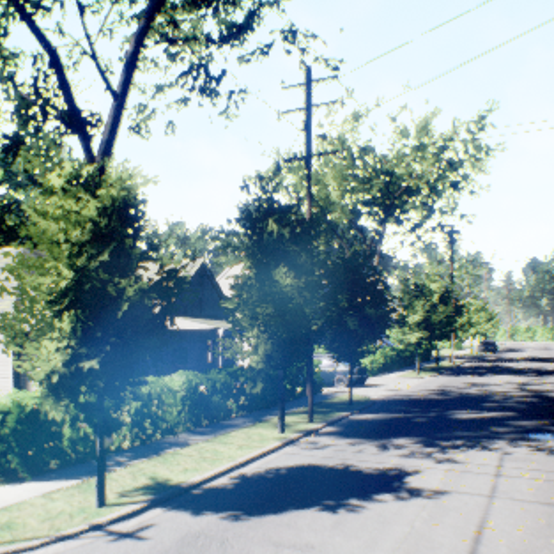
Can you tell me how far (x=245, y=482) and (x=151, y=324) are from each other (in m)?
3.96

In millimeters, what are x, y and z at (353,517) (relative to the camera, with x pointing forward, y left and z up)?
(9598, -1281, -4180)

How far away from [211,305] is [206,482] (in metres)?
27.2

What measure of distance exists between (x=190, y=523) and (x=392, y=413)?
551 inches

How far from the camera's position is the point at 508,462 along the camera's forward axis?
546 inches

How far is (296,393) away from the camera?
2657cm

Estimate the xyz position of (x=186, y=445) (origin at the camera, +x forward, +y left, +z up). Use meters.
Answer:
(14.97, 2.50, -4.65)

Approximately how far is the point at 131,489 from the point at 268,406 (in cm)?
1147

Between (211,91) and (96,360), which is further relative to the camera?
(211,91)

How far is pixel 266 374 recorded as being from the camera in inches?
888

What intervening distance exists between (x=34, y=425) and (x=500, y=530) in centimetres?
910

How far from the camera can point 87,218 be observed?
9311mm

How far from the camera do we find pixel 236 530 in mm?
8870

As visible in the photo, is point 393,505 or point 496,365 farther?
point 496,365

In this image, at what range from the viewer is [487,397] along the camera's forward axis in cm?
2694

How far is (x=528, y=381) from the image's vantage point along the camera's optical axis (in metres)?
35.1

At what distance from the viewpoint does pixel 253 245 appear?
667 inches

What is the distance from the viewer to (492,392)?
29.3 meters

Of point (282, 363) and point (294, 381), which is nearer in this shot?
point (282, 363)

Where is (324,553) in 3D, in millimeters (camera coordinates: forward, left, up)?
(8013, -674, -4037)

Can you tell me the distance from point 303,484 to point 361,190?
26.6 metres

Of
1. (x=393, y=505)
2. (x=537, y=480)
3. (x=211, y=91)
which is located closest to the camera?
(x=393, y=505)

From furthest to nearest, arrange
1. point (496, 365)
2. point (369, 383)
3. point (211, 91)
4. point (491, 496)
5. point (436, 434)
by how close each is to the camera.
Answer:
point (496, 365), point (369, 383), point (211, 91), point (436, 434), point (491, 496)
